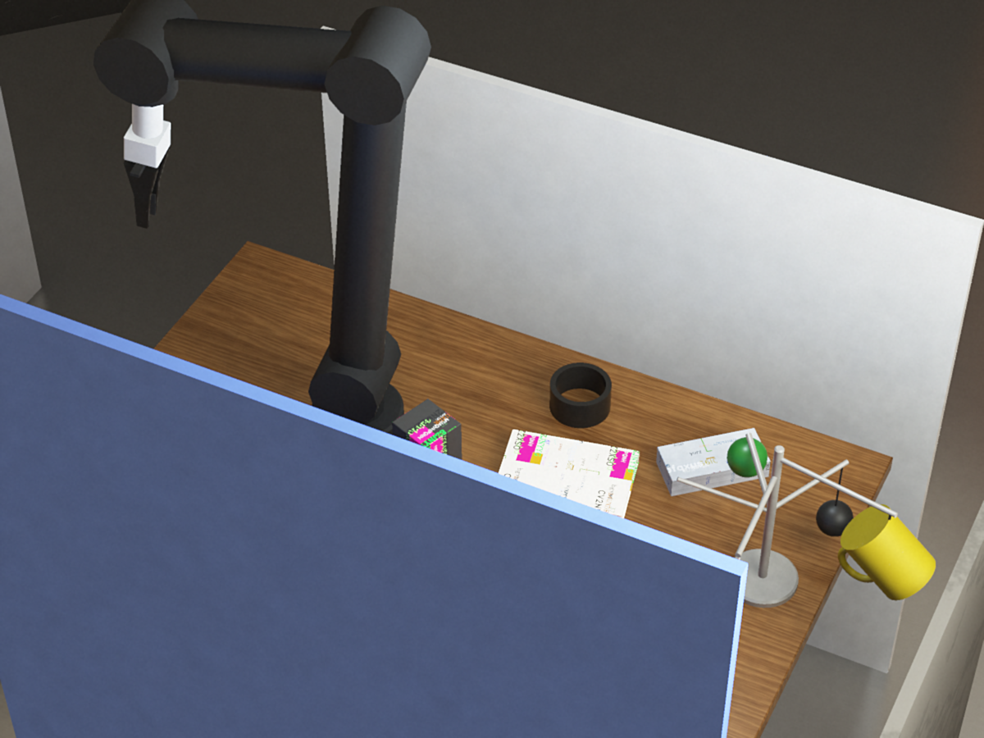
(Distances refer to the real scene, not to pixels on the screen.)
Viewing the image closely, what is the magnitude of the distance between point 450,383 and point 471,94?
1.666ft

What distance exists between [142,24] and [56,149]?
2355mm

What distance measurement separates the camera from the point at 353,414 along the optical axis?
309.8cm

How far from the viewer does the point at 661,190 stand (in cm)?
339.3

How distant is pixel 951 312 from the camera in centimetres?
328.3

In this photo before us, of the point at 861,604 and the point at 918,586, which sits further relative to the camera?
the point at 861,604

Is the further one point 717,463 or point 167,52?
point 717,463

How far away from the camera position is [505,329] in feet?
10.957

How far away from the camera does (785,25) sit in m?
5.378

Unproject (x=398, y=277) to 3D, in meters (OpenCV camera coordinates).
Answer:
(-0.168, -0.165, 3.816)

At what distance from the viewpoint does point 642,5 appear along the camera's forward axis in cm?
544.2

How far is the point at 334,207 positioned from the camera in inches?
148.52

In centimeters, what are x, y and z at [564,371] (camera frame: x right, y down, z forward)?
(11.0, 0.4, 320.7)

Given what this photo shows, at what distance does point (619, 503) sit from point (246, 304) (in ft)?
2.401

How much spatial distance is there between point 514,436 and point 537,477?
0.292ft

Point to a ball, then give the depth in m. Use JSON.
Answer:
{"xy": [833, 517], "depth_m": 2.940}

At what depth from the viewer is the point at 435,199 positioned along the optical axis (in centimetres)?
364.3

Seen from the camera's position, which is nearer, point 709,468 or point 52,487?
point 52,487

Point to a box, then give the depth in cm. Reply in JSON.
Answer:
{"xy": [701, 462], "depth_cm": 308.6}
